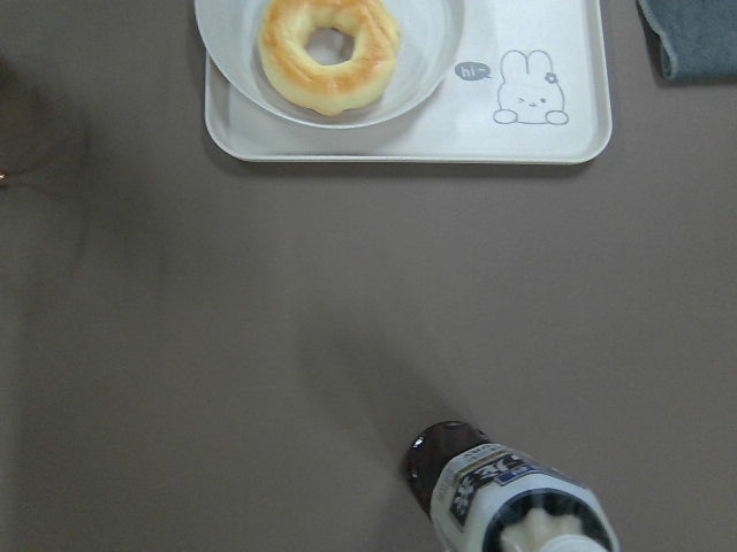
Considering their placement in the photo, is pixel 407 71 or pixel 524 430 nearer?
pixel 524 430

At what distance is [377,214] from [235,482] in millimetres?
214

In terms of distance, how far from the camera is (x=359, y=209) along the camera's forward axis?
0.40 m

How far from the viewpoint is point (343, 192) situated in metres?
0.40

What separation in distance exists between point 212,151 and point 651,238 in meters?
0.34

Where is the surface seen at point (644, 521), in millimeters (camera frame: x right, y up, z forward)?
(196, -173, 379)

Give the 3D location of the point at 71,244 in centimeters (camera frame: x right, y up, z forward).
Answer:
(-21.2, 2.5, 38.3)

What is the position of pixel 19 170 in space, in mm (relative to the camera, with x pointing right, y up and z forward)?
(-255, 79, 388)

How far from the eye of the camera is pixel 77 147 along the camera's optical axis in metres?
0.39

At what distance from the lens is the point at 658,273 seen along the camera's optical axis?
409 millimetres

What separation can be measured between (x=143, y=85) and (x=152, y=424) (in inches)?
9.85

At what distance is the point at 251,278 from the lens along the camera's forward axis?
15.25 inches

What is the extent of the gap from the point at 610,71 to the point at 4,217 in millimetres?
477

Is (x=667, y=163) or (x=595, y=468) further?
(x=667, y=163)

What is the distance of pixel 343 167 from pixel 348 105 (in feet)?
0.15

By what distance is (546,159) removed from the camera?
407 mm

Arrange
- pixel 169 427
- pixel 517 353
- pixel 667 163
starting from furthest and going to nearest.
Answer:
pixel 667 163, pixel 517 353, pixel 169 427

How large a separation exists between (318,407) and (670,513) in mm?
263

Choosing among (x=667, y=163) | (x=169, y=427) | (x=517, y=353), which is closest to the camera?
(x=169, y=427)

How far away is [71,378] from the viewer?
1.209 ft

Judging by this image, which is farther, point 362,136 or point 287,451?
point 362,136

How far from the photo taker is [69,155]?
0.39 metres

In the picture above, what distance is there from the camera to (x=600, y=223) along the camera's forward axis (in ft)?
1.35
